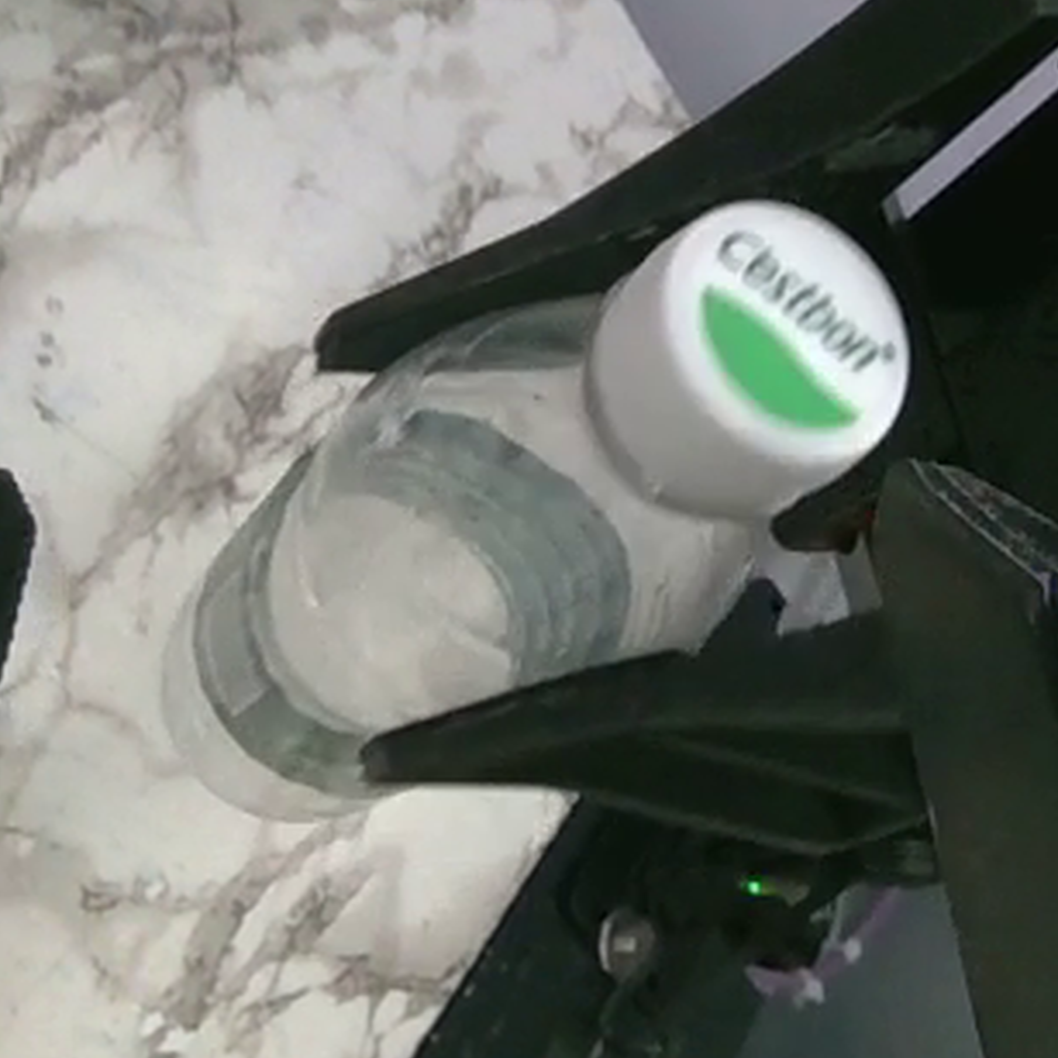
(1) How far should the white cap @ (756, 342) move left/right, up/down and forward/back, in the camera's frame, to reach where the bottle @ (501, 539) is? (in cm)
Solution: Left by 2.8 cm / down by 2.6 cm / forward by 3.0 cm.
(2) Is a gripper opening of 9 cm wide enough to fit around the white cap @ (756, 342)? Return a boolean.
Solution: True
